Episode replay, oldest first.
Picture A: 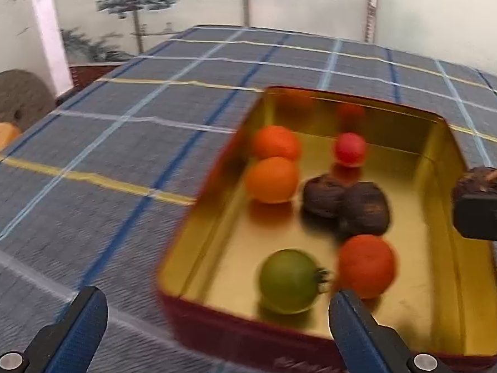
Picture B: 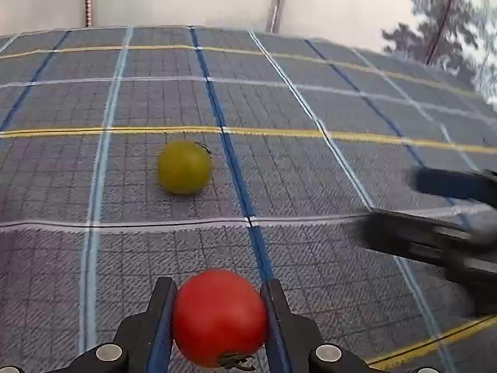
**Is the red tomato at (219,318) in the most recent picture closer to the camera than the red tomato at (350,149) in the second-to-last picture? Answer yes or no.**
yes

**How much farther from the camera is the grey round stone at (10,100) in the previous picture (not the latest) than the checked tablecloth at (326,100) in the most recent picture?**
94.8 centimetres

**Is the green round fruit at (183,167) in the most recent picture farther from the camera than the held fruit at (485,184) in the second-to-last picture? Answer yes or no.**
yes

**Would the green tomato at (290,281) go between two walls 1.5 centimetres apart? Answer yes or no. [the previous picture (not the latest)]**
no

